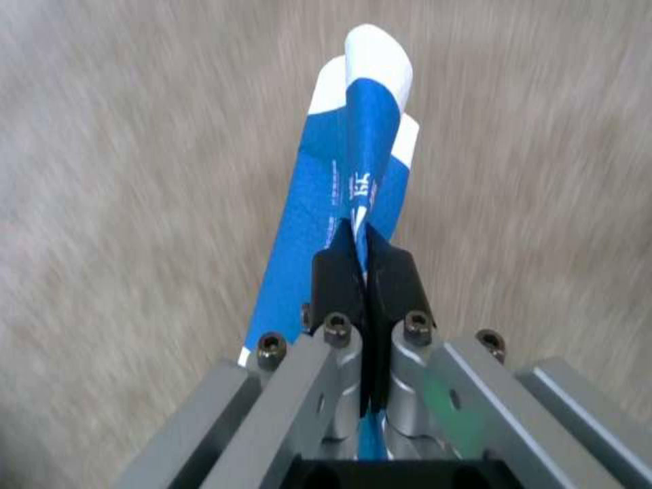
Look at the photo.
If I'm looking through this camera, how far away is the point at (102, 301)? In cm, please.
25.2 centimeters
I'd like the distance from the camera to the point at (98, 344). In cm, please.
24.5 centimeters
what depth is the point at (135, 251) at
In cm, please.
25.7 centimeters
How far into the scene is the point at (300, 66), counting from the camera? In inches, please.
10.6 inches
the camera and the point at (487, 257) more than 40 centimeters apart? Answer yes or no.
no
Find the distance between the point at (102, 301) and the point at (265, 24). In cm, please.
21.4 centimeters
